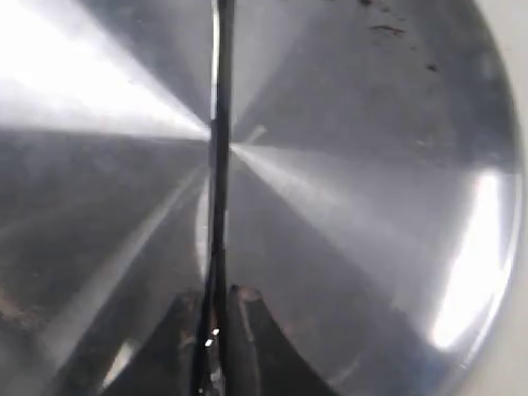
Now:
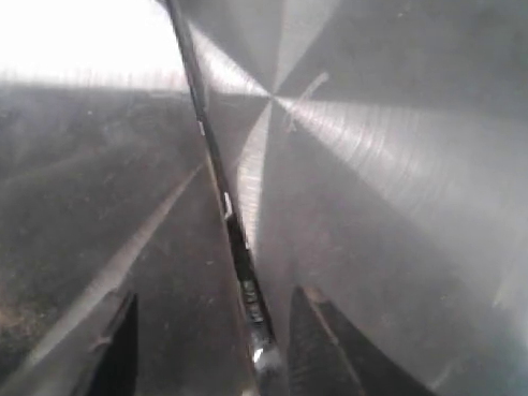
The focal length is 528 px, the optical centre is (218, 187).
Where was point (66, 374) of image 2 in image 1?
on the gripper
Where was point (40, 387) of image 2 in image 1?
on the gripper
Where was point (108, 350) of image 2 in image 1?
on the gripper
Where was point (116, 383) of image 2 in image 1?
on the gripper
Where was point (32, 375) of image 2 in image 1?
on the gripper
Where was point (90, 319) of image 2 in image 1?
on the gripper
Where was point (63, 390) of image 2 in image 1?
on the gripper
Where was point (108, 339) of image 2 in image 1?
on the gripper
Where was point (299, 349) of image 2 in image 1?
on the gripper
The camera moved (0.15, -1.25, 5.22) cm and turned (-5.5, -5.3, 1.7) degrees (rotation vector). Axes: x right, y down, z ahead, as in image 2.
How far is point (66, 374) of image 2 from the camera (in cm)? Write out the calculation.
Match in image 1: it moves with the camera, so can't triangulate
Depth by eye: about 8.0 cm
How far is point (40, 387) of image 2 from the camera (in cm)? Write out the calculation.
Match in image 1: it moves with the camera, so can't triangulate
Depth by eye: about 7.7 cm
